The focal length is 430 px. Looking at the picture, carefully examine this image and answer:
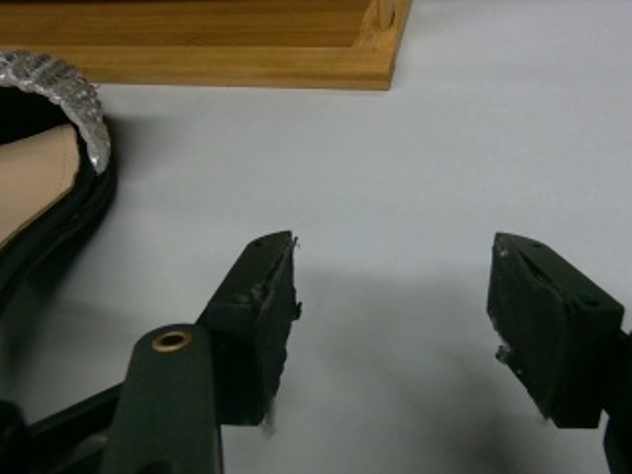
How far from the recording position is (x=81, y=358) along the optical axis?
0.14 meters

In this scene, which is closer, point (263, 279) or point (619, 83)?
point (263, 279)

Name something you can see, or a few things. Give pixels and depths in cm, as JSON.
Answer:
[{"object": "sandal", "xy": [16, 186], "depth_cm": 17.0}]

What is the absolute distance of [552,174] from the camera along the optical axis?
0.489 feet

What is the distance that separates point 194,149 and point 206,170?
0.055 feet

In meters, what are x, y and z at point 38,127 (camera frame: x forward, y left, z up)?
(0.199, 0.121, 0.048)

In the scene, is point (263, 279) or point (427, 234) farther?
point (427, 234)

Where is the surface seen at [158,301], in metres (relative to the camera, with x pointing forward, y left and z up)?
(0.149, 0.052, -0.022)

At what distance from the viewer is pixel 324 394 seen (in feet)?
0.39

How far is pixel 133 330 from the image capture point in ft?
0.47

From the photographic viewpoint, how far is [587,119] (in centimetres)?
16.1

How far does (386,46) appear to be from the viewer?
0.20 metres

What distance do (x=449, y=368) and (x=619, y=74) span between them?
0.502ft

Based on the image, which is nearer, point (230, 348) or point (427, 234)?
point (230, 348)

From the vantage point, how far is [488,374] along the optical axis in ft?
0.38

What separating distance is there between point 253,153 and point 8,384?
11.5 centimetres

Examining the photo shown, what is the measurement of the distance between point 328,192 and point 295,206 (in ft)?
0.04

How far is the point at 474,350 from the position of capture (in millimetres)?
118
